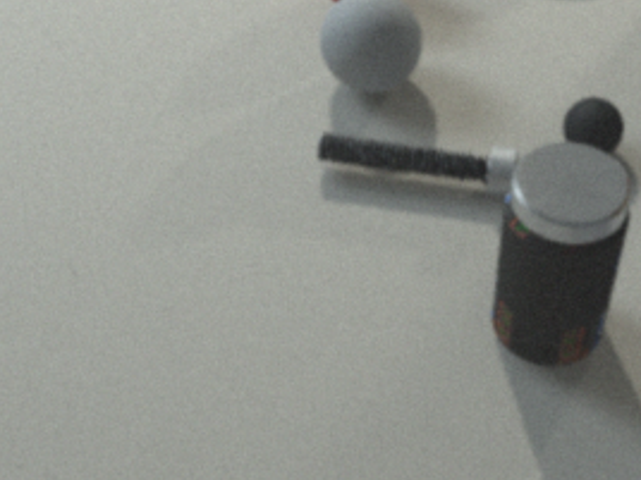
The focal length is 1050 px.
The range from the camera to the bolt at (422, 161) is 64.4 cm.
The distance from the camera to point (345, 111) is 70.8 cm.
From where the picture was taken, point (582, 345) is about 54.7 cm away.
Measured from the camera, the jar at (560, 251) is 48.9 cm away.
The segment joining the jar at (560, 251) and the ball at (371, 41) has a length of 23.8 cm.
